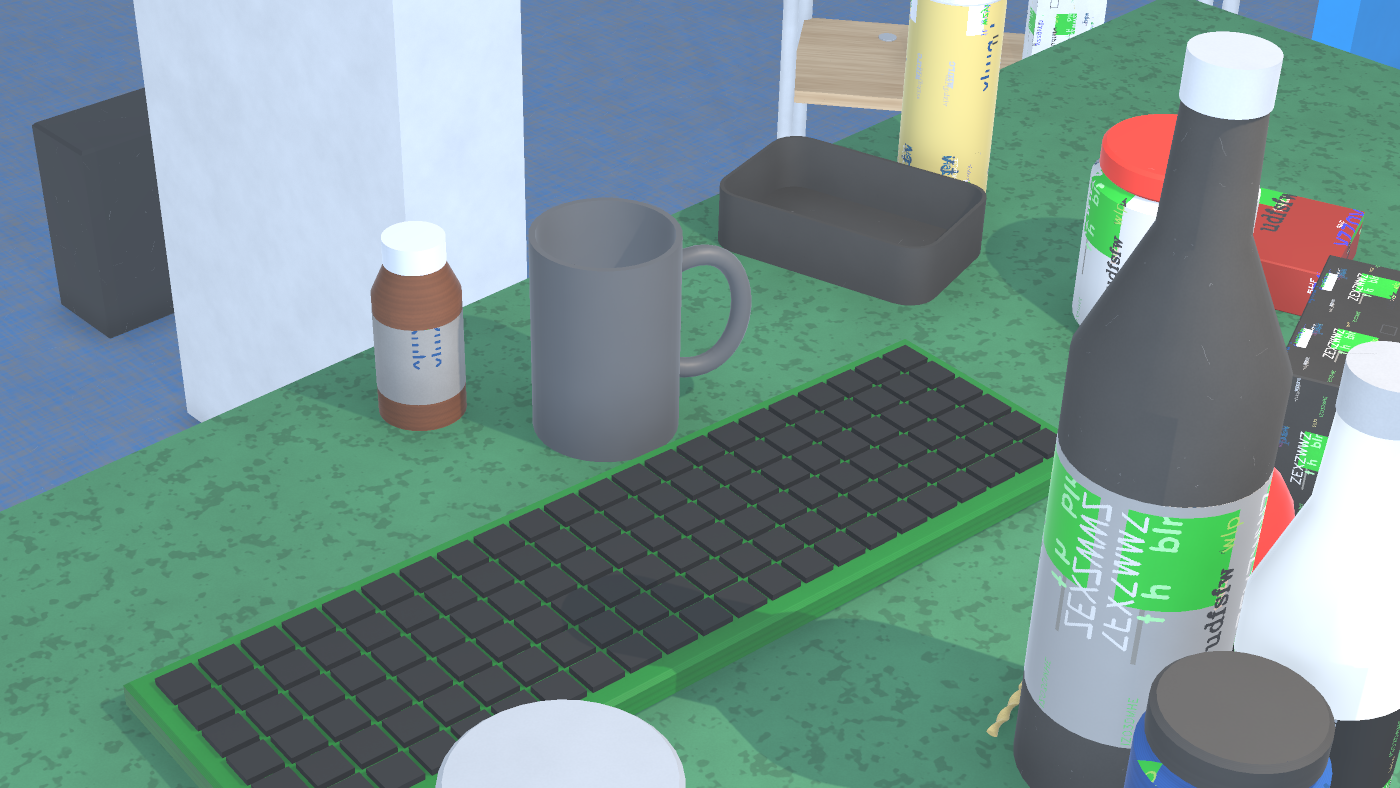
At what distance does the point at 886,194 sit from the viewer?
1.191 metres

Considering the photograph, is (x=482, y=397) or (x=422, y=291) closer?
(x=422, y=291)

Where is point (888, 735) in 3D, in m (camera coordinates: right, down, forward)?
(0.075, 0.136, 0.827)

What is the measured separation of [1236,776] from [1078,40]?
0.884m

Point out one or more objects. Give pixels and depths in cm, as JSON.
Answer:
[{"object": "mug", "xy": [616, 326], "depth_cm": 94.3}]

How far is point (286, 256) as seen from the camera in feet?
7.059

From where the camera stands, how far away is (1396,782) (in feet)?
2.663

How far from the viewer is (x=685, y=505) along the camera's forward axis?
3.039 feet

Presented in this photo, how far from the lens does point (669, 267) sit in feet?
3.096

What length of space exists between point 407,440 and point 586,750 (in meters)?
0.359

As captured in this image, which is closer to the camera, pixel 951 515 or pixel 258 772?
pixel 258 772

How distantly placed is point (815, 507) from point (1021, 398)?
0.526 ft

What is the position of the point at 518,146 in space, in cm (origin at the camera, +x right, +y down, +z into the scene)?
(-17.8, -24.2, 203.0)

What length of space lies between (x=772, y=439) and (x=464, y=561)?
0.547 feet

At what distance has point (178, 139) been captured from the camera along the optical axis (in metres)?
2.225

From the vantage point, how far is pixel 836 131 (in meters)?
3.161

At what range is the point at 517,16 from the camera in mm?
1958
